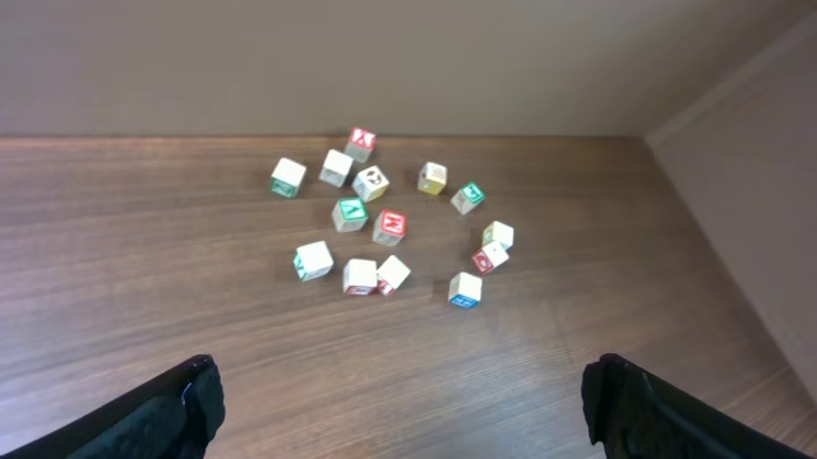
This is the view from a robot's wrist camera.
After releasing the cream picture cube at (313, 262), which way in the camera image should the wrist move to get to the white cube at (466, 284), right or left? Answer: Right.
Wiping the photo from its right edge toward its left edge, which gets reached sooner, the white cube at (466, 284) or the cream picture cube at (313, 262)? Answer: The white cube.
